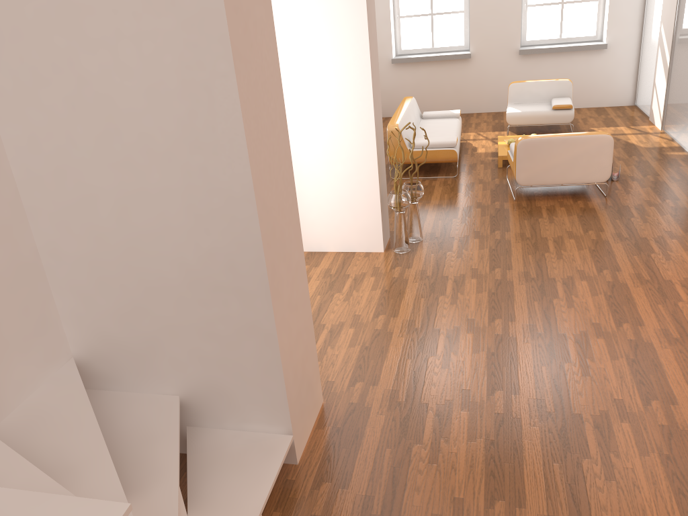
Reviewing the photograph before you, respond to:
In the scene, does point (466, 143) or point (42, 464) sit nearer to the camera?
point (42, 464)

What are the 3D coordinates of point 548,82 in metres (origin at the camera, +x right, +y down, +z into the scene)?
(3.01, -2.58, 8.77)

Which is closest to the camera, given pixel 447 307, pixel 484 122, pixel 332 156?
pixel 447 307

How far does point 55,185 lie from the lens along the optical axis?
102 inches

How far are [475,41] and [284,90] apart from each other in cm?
611

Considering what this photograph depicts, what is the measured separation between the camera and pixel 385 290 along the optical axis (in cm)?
459

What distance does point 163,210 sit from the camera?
2525mm

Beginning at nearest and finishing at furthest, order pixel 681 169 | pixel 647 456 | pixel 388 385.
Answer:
1. pixel 647 456
2. pixel 388 385
3. pixel 681 169

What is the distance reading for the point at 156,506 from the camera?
90.9 inches

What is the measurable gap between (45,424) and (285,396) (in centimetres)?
103

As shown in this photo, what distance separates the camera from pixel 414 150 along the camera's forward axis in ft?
23.0

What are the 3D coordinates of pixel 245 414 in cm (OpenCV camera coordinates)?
(-48, 77, 291)

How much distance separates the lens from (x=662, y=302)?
407cm

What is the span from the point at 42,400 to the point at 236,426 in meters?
0.89

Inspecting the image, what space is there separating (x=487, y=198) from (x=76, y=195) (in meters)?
4.58

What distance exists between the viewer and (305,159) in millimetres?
5066

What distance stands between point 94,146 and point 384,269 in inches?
113

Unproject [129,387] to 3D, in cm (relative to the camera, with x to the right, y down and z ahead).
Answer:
(-108, 65, 301)

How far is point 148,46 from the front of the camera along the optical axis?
224 centimetres

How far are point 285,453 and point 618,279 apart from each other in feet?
9.56

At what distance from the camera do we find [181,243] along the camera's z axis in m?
2.58

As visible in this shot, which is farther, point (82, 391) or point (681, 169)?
point (681, 169)

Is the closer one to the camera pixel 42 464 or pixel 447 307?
pixel 42 464
